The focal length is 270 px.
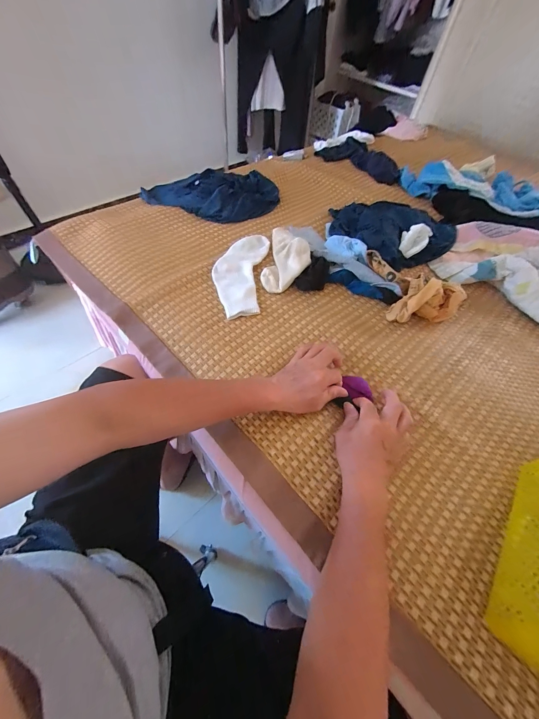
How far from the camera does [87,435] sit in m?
0.292

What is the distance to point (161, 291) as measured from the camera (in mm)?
580

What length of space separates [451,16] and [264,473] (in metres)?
2.454

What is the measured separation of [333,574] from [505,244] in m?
0.838

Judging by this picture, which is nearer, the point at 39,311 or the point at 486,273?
the point at 486,273

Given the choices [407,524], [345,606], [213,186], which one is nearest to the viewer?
[345,606]

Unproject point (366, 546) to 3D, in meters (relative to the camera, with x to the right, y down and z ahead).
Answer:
(0.124, 0.240, 0.340)

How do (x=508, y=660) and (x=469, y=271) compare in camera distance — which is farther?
(x=469, y=271)

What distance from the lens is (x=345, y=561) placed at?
33.8cm

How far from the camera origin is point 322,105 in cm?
174.7

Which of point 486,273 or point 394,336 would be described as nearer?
point 394,336

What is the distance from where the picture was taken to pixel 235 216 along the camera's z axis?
2.494 feet

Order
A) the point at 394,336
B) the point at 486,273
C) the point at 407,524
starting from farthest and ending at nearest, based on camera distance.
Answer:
the point at 486,273 > the point at 394,336 > the point at 407,524

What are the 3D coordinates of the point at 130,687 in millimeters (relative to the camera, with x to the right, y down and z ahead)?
(-132, 311, 252)

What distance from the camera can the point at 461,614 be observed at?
32.8 centimetres

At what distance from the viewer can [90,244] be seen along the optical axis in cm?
67.3

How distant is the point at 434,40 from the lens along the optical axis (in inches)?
62.94

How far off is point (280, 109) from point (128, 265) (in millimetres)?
1871

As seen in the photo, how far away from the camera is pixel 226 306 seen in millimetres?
570

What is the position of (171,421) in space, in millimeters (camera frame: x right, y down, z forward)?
(-130, 82, 352)

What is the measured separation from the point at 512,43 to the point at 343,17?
0.950 metres

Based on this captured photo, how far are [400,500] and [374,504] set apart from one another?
0.066 metres

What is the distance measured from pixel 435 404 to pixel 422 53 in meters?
2.393
